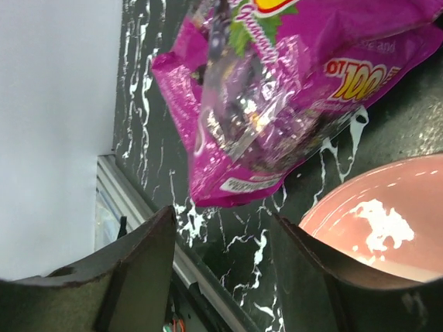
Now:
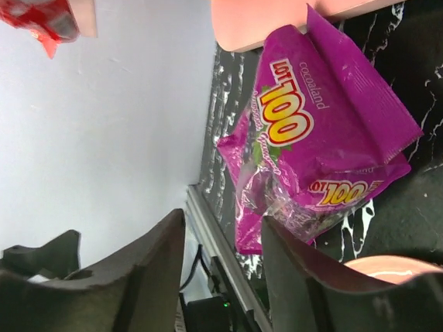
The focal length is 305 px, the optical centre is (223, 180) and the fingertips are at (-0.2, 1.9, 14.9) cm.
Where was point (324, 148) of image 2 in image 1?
out of view
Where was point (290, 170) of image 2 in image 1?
[298, 43]
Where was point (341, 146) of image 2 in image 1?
out of view
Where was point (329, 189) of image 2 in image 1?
[348, 72]
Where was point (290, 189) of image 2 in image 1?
[296, 75]
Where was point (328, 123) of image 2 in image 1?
out of view
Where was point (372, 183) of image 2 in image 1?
[390, 71]
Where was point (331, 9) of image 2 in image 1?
out of view
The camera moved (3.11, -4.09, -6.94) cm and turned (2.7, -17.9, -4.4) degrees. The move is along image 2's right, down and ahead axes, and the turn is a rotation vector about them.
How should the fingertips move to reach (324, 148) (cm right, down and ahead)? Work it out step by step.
Match in image 1: out of view, so can't triangulate
Estimated depth ≈ 17.0 cm
Right of the camera = (x - centre x) * depth / focal length = (324 - 223) * 17.0 / 305 = 5.6 cm
Down from the camera = (y - centre y) * depth / focal length = (148 - 180) * 17.0 / 305 = -1.8 cm
From the fingertips = (right, down, depth) - fingertips = (5.6, -1.8, 17.0) - (-0.2, 1.9, 14.9) = (5.8, -3.7, 2.1) cm
Would the fingertips close on that exact spot? no
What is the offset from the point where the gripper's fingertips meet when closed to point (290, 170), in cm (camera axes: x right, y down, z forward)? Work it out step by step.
Match in image 1: (298, 43)
Lens distortion: small
Corrected for the turn = (298, 43) rotated by (-2.7, 17.9, 4.4) degrees = (420, 52)
Shift in x = 420 - 290 = 130 px
Pixels from centre = 420 - 223 = 197 px
Depth = (focal length * move right - pixels from centre * move ahead) / shift = (305 * 3.11 - 197 * (-6.94)) / 130 = (948.55 - (-1367.18)) / 130 = 2315.73 / 130 = 17.8 cm
Right of the camera = (x - centre x) * depth / focal length = (290 - 223) * 17.8 / 305 = 3.9 cm
Down from the camera = (y - centre y) * depth / focal length = (170 - 180) * 17.8 / 305 = -0.6 cm
From the fingertips = (right, down, depth) - fingertips = (3.9, -0.6, 17.8) - (-0.2, 1.9, 14.9) = (4.1, -2.5, 2.9) cm
Would the fingertips close on that exact spot? no
